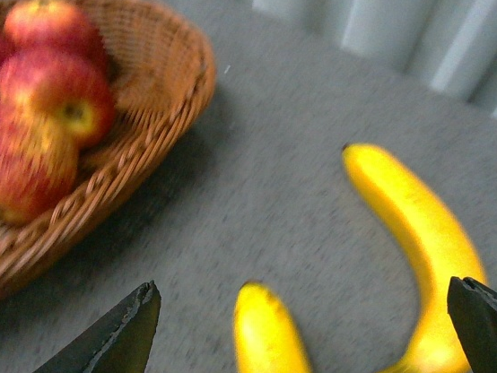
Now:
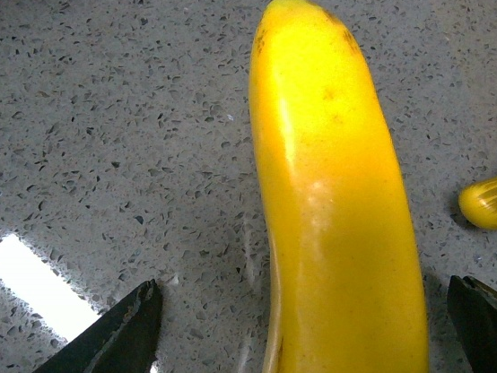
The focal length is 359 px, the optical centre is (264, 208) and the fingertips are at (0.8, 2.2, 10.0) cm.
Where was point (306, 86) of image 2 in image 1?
[259, 342]
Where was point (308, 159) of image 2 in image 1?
out of view
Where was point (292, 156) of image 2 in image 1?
out of view
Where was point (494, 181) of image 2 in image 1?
[386, 370]
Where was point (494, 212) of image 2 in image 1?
out of view
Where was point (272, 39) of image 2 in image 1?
[242, 313]
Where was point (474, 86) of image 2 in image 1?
[378, 298]
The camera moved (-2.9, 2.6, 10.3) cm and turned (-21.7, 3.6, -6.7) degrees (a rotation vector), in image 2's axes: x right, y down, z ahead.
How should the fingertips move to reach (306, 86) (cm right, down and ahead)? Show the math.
In image 1: (259, 342)
Lens distortion: small
Without the rotation = (259, 342) rotated by (21.7, -3.6, 6.7) degrees = (230, 198)
Disparity in y = 198 - 86 = 112 px
Pixels from centre = 198 - 208 = -10 px
Depth = (focal length * move down - pixels from centre * move ahead) / disparity = (359 * 2.6 - (-10) * 10.3) / 112 = (933.4 - (-103)) / 112 = 1036.4 / 112 = 9.3 cm
Right of the camera = (x - centre x) * depth / focal length = (306 - 264) * 9.3 / 359 = 1.1 cm
Down from the camera = (y - centre y) * depth / focal length = (86 - 208) * 9.3 / 359 = -3.2 cm
Offset = (right, down, depth) - fingertips = (1.1, -3.2, 9.3) - (0.8, 2.2, 10.0) = (0.3, -5.4, -0.7) cm
Between the fingers? no
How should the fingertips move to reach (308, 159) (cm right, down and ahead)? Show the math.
In image 1: out of view, so can't triangulate
Estimated depth: about 8.5 cm
Right of the camera = (x - centre x) * depth / focal length = (308 - 264) * 8.5 / 359 = 1.0 cm
Down from the camera = (y - centre y) * depth / focal length = (159 - 208) * 8.5 / 359 = -1.2 cm
Offset = (right, down, depth) - fingertips = (1.0, -1.2, 8.5) - (0.8, 2.2, 10.0) = (0.2, -3.4, -1.5) cm
Between the fingers? no
